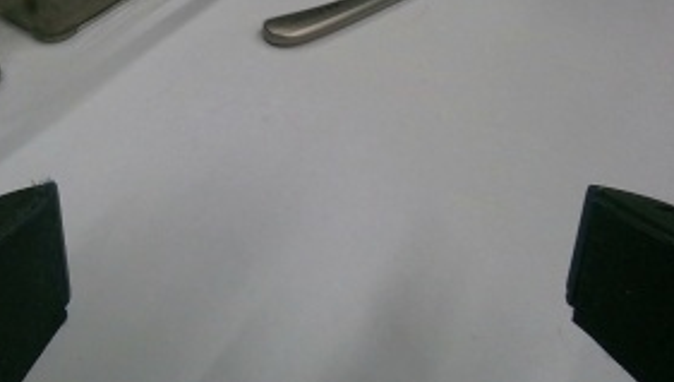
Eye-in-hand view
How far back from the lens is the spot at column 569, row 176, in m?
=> 0.209 m
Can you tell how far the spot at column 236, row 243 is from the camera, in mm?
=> 163 mm
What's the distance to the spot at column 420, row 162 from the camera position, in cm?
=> 20.0 cm
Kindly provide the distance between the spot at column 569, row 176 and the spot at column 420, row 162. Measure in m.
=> 0.058 m
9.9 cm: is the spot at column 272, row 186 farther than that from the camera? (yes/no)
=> Yes
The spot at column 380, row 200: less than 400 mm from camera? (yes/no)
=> Yes
